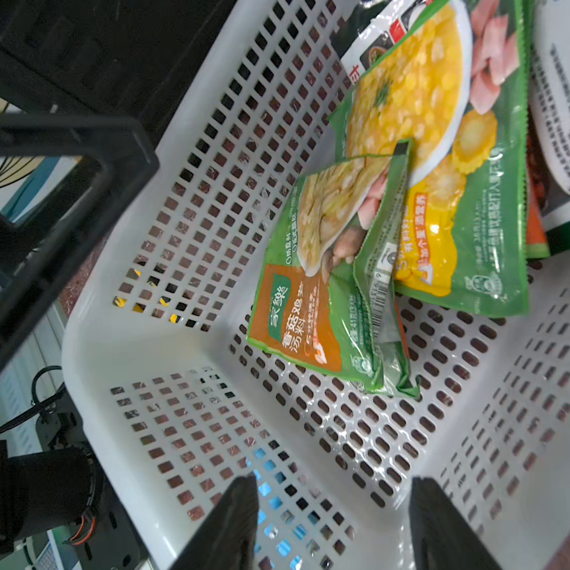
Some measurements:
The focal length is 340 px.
Which side of the frame, left or right, is free of the white perforated basket located at x=547, y=388?
Answer: left
To push the white perforated basket located at x=547, y=388 aside, should the gripper travel along the right or left part of the frame?
Answer: right
